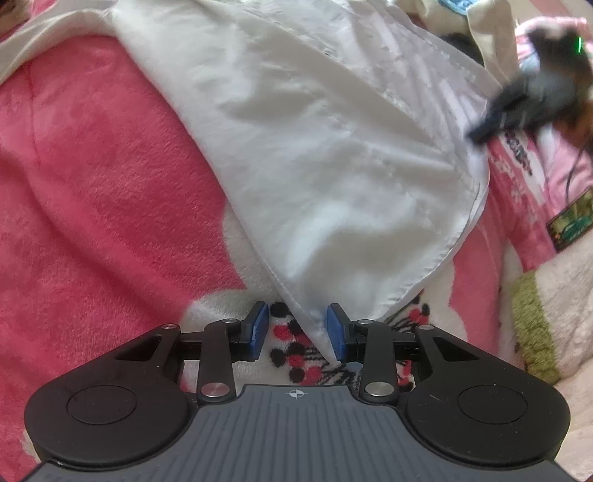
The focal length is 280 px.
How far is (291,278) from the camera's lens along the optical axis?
15.2cm

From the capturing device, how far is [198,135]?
157mm

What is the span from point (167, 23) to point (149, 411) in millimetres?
288

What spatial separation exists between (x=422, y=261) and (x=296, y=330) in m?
0.109

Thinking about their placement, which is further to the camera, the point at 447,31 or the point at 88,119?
the point at 447,31

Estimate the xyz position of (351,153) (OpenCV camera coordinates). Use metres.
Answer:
(0.037, -0.067, 0.193)

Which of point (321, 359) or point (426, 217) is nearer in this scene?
point (321, 359)

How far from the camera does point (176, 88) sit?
0.158 m

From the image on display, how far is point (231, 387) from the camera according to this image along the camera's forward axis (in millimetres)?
63

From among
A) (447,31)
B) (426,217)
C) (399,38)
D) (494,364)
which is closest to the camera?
(494,364)

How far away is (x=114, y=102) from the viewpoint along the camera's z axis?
0.469ft

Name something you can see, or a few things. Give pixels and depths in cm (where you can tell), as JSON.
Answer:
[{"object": "pink plush blanket", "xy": [93, 193], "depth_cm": 12.5}, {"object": "green cuff", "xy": [534, 319]}, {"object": "white button-up shirt", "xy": [326, 156], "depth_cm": 18.5}]

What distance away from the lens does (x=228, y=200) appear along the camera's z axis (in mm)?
157

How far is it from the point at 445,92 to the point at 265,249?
0.385m

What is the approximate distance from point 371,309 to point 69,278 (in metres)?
0.175

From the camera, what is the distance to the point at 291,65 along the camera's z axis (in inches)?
7.38

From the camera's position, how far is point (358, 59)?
26.2cm

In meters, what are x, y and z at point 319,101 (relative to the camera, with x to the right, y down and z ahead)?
(0.015, -0.110, 0.192)
